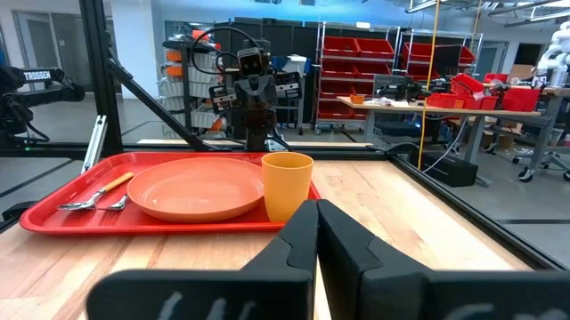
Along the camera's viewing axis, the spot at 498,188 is 2.70 meters out.
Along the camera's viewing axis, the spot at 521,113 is 2.45 meters out.
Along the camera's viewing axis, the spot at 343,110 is 3.81 meters out.
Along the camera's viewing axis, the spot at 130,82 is 0.65 meters out.
